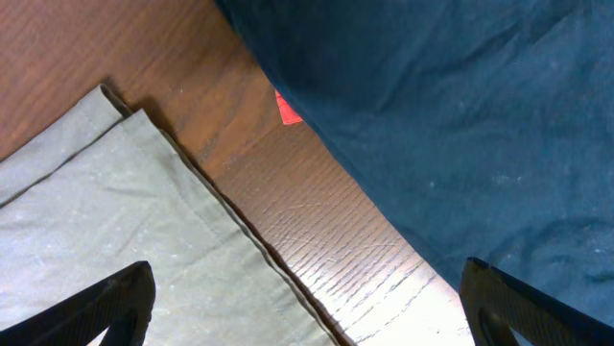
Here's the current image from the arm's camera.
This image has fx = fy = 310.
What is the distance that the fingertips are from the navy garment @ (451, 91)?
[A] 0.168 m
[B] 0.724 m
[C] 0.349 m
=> [A] 0.168 m
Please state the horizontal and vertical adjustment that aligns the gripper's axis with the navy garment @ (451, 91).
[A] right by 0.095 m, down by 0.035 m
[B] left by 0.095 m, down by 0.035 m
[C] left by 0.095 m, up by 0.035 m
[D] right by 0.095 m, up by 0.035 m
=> [D] right by 0.095 m, up by 0.035 m
